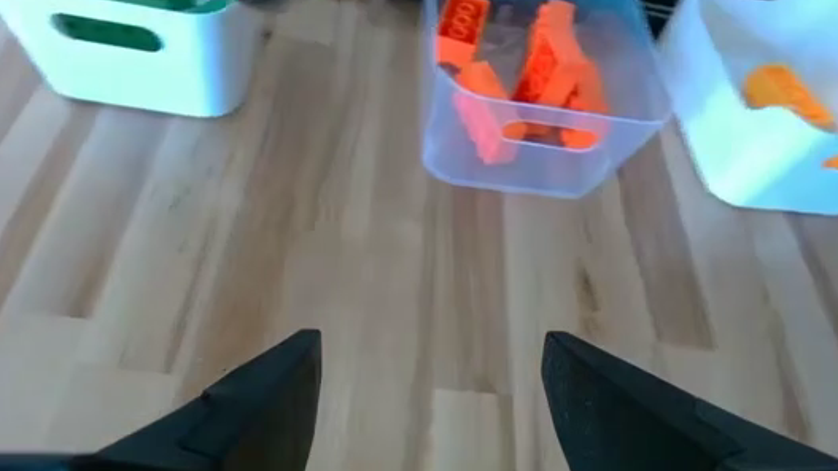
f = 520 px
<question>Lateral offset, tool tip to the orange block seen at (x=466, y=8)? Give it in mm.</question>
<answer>right 44</answer>
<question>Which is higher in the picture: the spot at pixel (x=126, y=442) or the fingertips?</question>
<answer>the fingertips</answer>
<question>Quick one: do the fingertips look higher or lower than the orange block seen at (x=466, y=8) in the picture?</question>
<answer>lower</answer>
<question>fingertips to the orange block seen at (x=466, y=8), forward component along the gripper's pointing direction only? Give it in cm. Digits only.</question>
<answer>34.1</answer>
